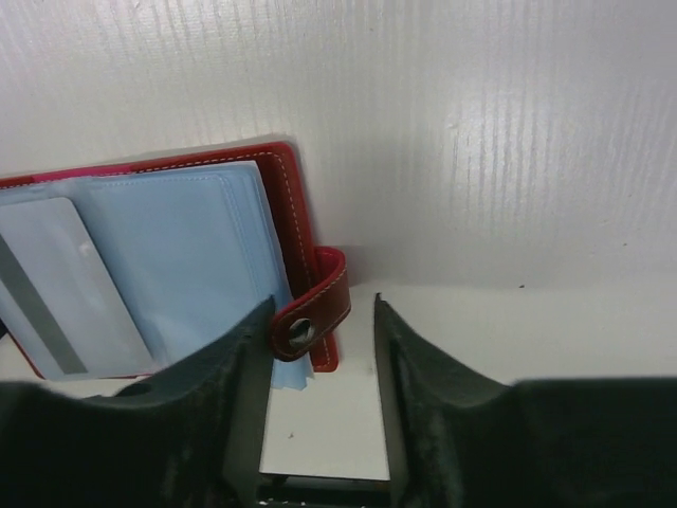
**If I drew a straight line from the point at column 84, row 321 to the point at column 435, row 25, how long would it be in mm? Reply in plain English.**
About 186 millimetres, straight-line.

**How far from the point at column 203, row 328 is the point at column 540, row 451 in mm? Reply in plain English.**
164 millimetres or so.

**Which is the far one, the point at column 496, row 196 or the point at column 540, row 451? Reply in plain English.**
The point at column 496, row 196 sits farther back.

